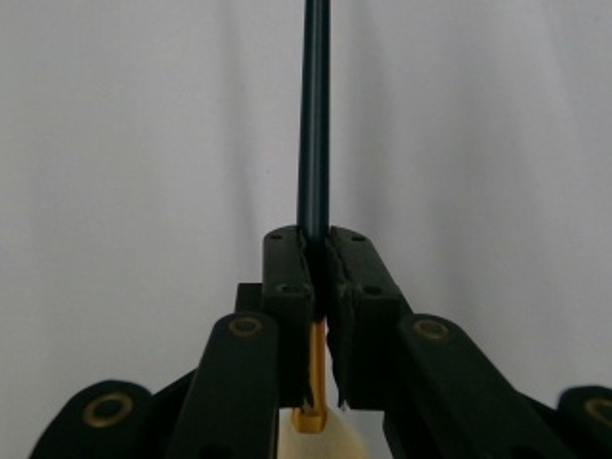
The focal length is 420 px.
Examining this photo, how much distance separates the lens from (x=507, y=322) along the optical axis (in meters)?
0.162

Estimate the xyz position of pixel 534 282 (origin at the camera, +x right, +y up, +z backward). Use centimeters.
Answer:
(8.6, -2.0, -16.4)

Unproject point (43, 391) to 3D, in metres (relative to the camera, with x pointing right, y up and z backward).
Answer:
(-0.098, -0.060, -0.146)

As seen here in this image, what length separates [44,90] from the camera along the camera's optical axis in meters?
0.159

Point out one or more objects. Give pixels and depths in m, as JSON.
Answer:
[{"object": "dark pencil", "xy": [312, 115], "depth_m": 0.089}]

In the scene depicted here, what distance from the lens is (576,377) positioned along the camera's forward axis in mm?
162

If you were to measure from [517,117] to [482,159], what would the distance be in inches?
0.89

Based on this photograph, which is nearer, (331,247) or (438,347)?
(438,347)

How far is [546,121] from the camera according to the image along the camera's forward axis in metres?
0.172

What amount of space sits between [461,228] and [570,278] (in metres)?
0.045

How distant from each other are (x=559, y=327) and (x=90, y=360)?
0.176m

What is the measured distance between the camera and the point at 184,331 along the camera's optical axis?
15.2 centimetres

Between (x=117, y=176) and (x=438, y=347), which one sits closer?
(x=438, y=347)

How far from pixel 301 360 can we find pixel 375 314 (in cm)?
1.5

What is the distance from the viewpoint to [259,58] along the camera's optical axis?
0.166 meters

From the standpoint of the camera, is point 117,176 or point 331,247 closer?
point 331,247

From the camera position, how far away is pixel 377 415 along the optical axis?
0.151 metres

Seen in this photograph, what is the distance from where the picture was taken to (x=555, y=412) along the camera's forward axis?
0.194 ft
